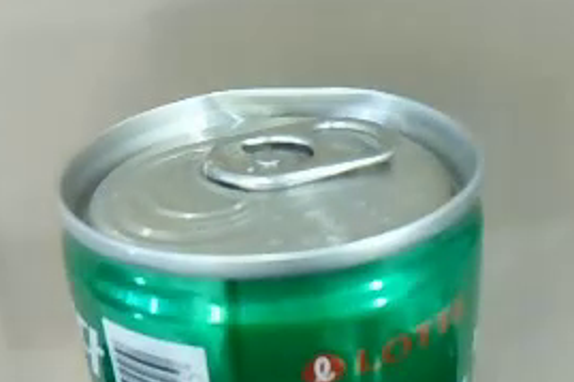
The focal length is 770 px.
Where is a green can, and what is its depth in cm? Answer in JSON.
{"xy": [274, 242], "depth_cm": 7.8}
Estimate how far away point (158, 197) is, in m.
0.088
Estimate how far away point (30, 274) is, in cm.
16.8
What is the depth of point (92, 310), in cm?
8.2
